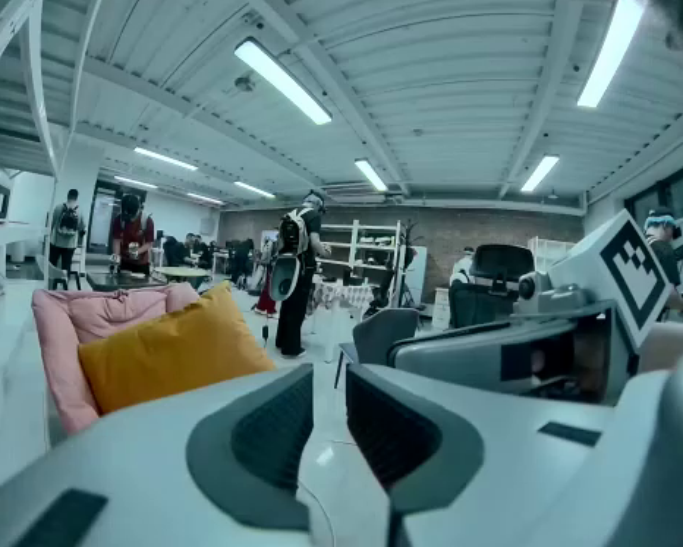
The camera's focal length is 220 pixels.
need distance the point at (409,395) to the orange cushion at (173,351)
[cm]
Looks like 65.5 cm.
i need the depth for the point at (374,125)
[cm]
It's 249.1 cm away.
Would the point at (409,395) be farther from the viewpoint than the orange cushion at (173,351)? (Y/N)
N
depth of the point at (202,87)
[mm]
Estimated at 1822 mm.
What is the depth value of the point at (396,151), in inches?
I'd estimate 126.2 in.
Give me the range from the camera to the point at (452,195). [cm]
Maybe 417.5 cm.
